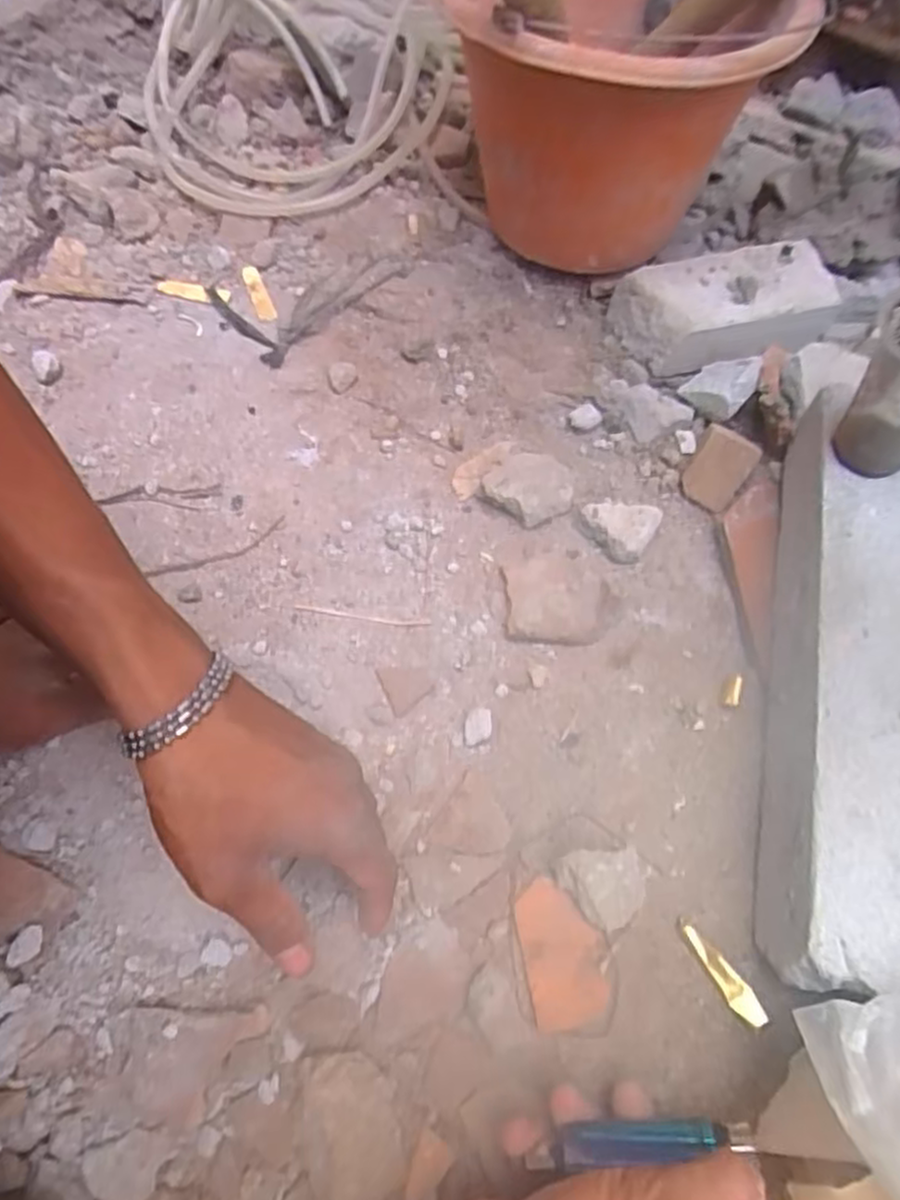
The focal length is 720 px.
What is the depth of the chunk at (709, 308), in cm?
55.9
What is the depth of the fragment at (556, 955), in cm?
38.7
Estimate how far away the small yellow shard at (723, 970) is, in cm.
38.1
